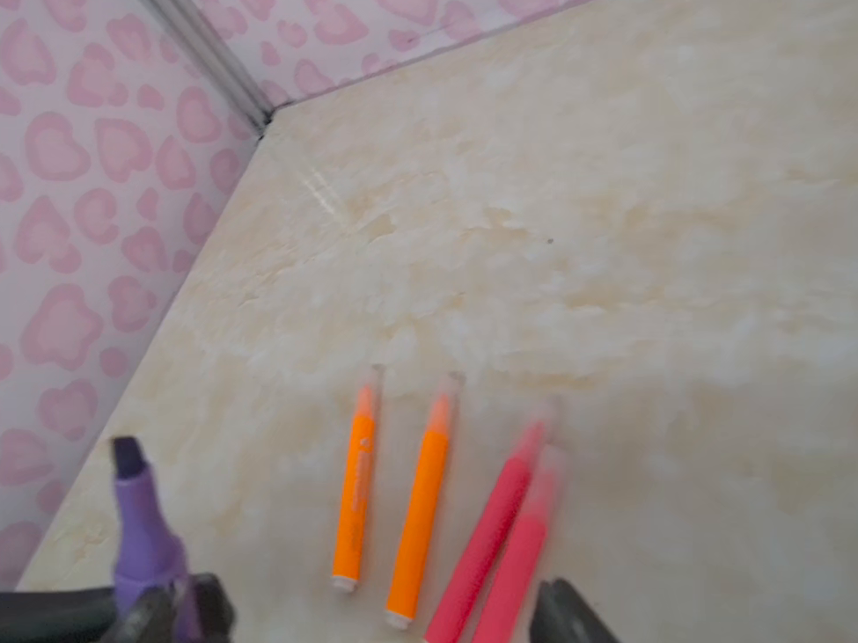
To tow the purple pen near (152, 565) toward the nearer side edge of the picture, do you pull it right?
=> No.
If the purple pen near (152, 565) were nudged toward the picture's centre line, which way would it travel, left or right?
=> Right.
